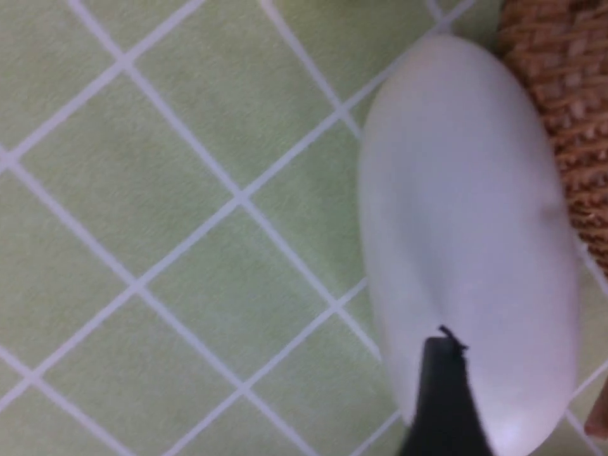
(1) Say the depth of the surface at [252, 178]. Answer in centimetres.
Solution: 17.1 cm
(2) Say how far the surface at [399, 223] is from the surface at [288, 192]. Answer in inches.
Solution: 1.7 in
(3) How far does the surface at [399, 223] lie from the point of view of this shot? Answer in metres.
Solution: 0.145 m
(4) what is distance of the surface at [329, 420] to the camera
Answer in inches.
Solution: 7.7 in
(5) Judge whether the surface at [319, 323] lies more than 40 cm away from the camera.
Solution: no
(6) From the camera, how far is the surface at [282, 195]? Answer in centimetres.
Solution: 17.4 cm
